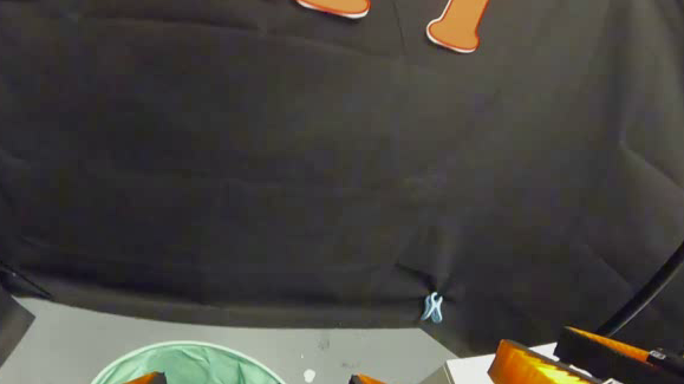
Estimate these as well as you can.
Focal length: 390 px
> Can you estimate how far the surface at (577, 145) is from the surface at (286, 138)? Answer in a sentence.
The actual distance between the surface at (286, 138) and the surface at (577, 145) is close to 737 millimetres.
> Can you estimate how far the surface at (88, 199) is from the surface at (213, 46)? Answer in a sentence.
The actual distance between the surface at (213, 46) and the surface at (88, 199) is close to 491 millimetres.
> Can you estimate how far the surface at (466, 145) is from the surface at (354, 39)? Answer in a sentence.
The actual distance between the surface at (354, 39) and the surface at (466, 145) is close to 403 millimetres.
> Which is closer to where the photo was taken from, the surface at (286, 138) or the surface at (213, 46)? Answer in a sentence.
Between the surface at (286, 138) and the surface at (213, 46), the one that comes first in depth is the surface at (213, 46).
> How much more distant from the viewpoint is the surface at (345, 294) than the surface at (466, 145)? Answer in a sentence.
The distance from the camera to the surface at (345, 294) exceeds that to the surface at (466, 145) by 323 millimetres.
